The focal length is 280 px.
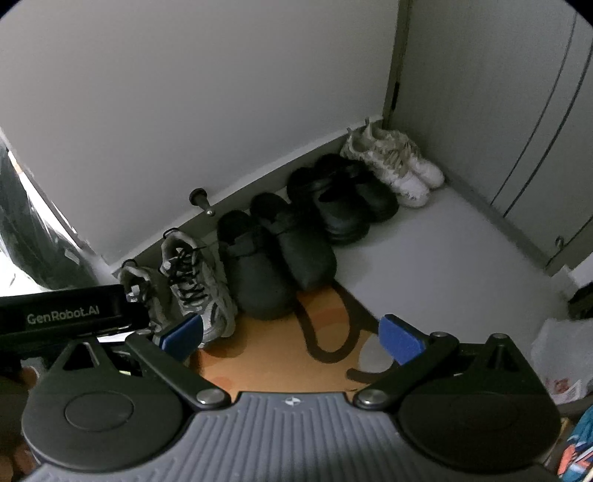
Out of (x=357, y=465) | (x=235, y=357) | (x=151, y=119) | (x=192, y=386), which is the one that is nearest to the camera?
(x=357, y=465)

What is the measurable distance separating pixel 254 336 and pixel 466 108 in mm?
770

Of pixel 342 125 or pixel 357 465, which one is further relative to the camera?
pixel 342 125

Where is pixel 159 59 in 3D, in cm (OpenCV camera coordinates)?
(-21.4, -30.0, 31.1)

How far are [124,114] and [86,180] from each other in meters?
0.13

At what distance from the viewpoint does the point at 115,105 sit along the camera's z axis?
31.3 centimetres

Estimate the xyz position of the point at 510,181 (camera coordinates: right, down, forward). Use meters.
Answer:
(0.584, -0.193, 0.566)

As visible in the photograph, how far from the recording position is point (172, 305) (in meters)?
0.54

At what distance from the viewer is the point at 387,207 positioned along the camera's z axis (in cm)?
61.7

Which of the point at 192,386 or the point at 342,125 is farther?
the point at 342,125

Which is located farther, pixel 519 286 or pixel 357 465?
pixel 519 286

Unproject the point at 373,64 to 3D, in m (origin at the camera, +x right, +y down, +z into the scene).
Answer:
(0.211, -0.520, 0.611)

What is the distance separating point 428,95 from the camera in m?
0.63

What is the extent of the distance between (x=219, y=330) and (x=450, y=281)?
51.3 cm

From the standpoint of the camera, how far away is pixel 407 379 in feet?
0.21

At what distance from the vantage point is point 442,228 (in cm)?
65.1

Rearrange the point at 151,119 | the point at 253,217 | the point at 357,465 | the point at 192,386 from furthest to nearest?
the point at 253,217 > the point at 151,119 > the point at 192,386 > the point at 357,465

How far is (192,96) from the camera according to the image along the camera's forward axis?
1.312 ft

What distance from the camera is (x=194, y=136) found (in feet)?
1.51

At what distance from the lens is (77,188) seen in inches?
13.76

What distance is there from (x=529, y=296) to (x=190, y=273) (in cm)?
82.9

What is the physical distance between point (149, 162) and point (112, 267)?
24.7 cm

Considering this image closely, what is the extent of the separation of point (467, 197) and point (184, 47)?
811mm
